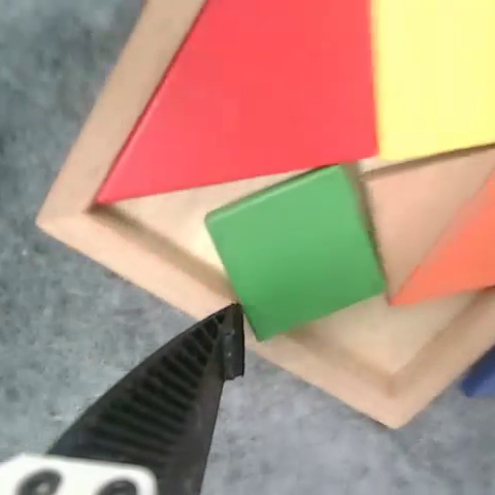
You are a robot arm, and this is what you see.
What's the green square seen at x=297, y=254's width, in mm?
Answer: about 40 mm
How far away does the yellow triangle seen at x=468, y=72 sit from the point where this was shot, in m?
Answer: about 0.107 m
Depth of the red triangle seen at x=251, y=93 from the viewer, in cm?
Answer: about 10.6 cm
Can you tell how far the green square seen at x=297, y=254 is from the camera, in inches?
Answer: about 4.8 in
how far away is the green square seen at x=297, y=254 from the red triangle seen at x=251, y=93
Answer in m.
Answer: about 0.042 m
